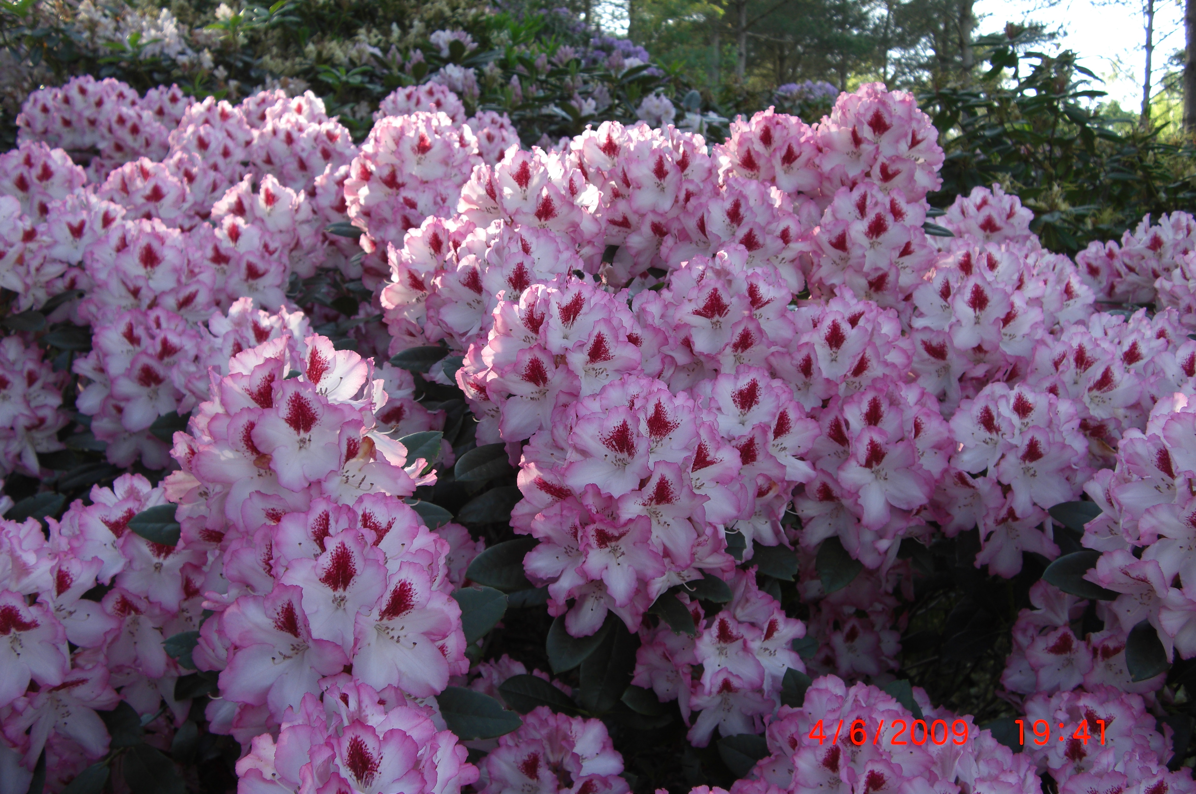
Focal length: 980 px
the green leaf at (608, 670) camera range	74.7cm
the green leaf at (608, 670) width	3.8cm
